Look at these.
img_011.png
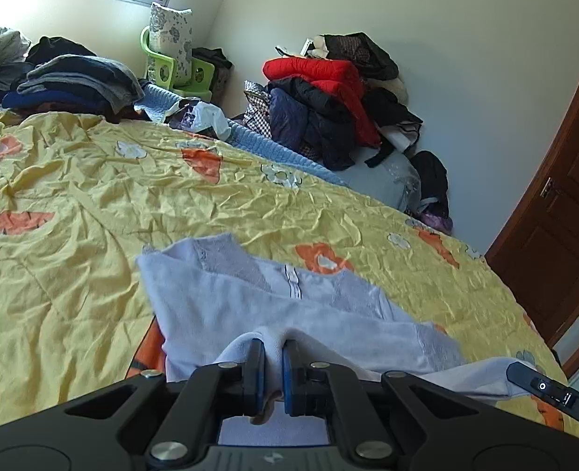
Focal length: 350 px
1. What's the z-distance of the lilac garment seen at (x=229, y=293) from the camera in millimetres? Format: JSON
{"value_mm": 360}
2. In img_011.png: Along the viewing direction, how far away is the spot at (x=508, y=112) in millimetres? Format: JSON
{"value_mm": 1790}
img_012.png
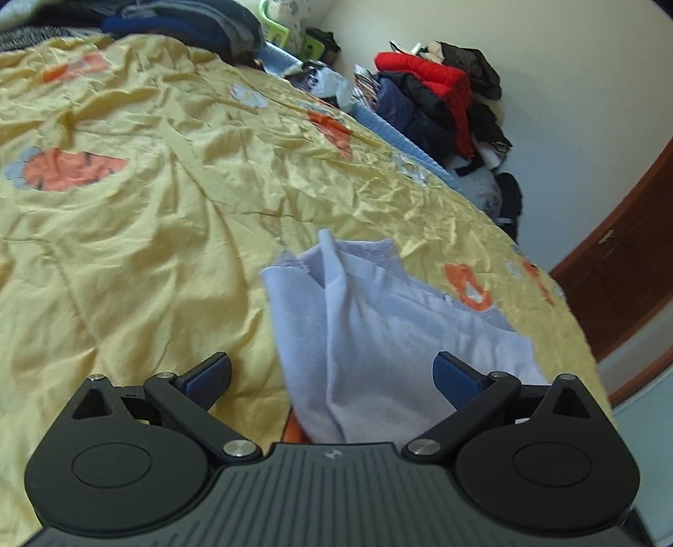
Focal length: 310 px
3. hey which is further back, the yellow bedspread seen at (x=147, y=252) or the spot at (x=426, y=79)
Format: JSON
{"value": "spot at (x=426, y=79)"}
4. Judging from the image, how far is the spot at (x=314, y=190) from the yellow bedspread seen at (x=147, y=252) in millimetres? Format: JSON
{"value_mm": 163}
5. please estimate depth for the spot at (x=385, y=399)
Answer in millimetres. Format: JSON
{"value_mm": 171}
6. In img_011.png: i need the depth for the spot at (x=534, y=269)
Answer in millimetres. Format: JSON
{"value_mm": 1920}
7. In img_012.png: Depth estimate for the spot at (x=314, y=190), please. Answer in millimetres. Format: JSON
{"value_mm": 274}
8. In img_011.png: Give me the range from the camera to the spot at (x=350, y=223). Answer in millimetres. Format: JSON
{"value_mm": 701}
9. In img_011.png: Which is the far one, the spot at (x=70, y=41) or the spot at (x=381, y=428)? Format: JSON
{"value": "spot at (x=70, y=41)"}
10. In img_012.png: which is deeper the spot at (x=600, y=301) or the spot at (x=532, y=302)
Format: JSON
{"value": "spot at (x=600, y=301)"}
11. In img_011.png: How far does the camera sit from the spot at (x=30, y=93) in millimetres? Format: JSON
{"value_mm": 562}
